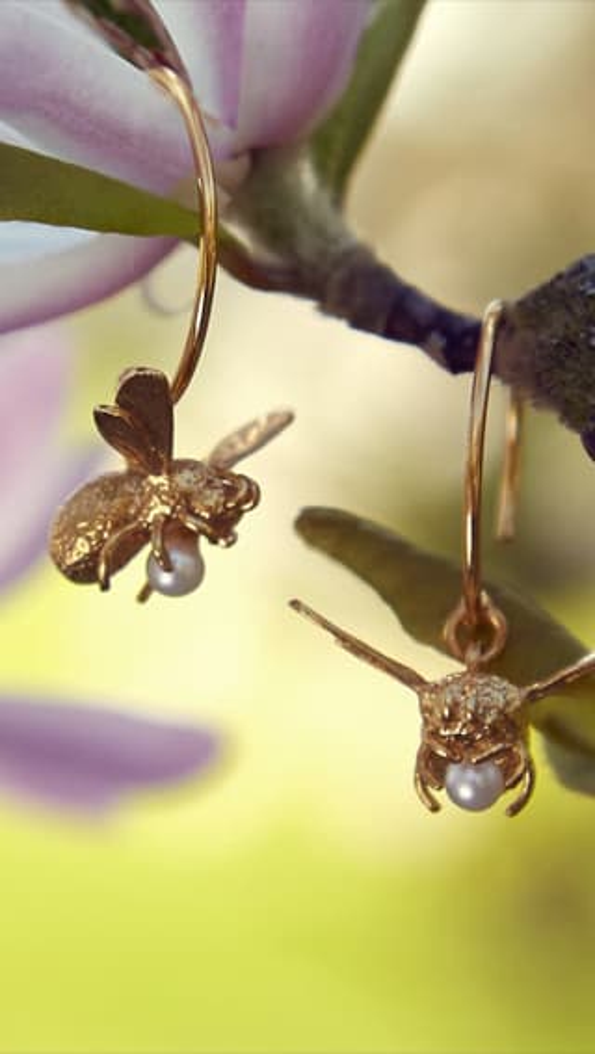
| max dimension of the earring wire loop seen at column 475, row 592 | 23 mm |
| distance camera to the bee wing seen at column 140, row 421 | 145 mm |
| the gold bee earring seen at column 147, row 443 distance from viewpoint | 146 mm |
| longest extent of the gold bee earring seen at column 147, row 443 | 34 mm |
